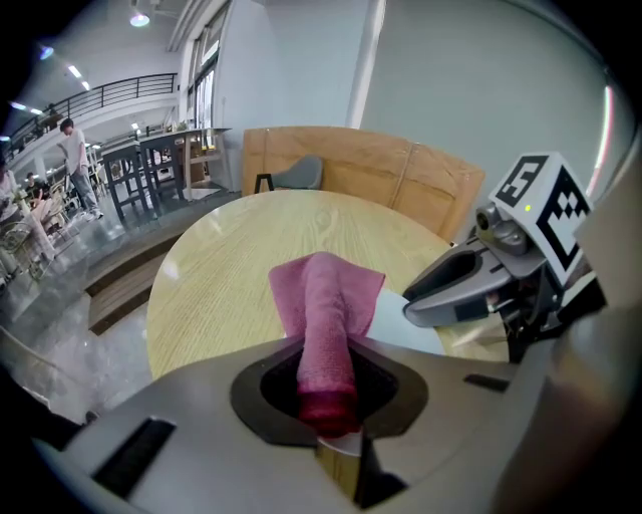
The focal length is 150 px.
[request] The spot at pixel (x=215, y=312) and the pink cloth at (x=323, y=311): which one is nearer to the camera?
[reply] The pink cloth at (x=323, y=311).
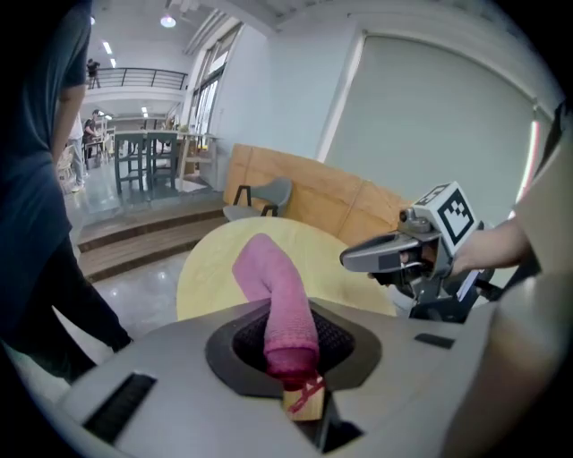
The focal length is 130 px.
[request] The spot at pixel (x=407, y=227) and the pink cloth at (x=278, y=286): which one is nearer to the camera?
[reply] The pink cloth at (x=278, y=286).
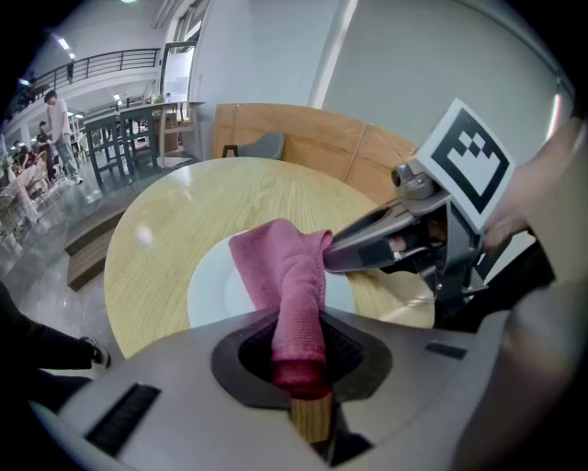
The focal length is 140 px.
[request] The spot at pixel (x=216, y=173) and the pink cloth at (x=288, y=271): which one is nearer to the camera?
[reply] The pink cloth at (x=288, y=271).
